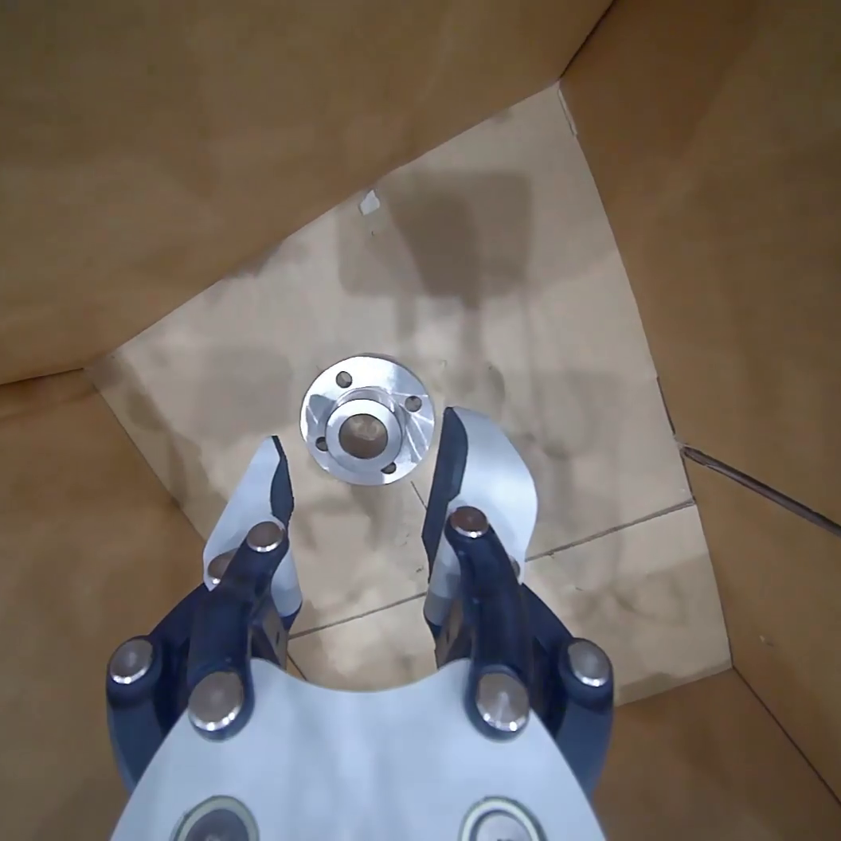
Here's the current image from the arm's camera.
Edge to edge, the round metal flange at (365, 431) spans 5.7 cm.
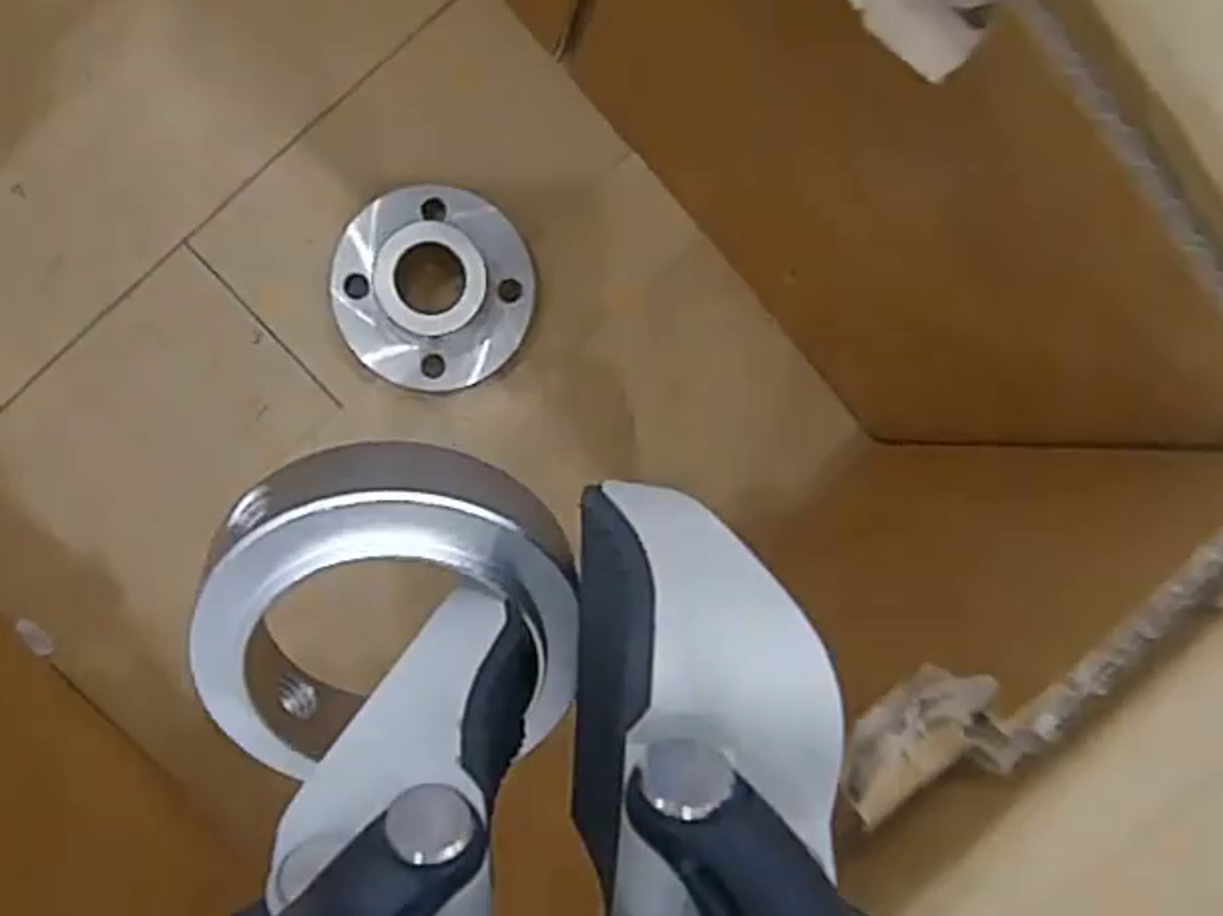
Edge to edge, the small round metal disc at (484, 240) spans 5.7 cm.
